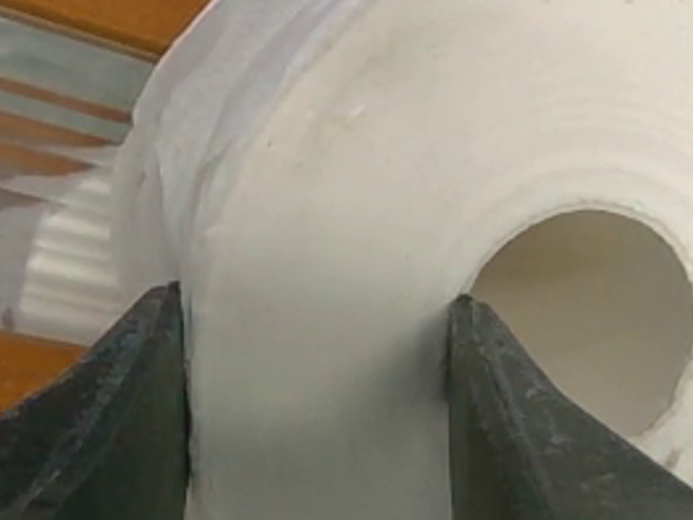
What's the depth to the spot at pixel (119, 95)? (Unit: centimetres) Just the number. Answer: 24.8
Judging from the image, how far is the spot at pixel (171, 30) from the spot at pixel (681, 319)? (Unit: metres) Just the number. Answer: 0.143
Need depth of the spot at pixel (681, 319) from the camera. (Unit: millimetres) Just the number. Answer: 151
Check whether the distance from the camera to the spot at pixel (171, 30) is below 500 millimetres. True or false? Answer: true
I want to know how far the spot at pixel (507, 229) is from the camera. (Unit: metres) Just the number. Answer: 0.143
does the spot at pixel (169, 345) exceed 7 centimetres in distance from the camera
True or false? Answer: true
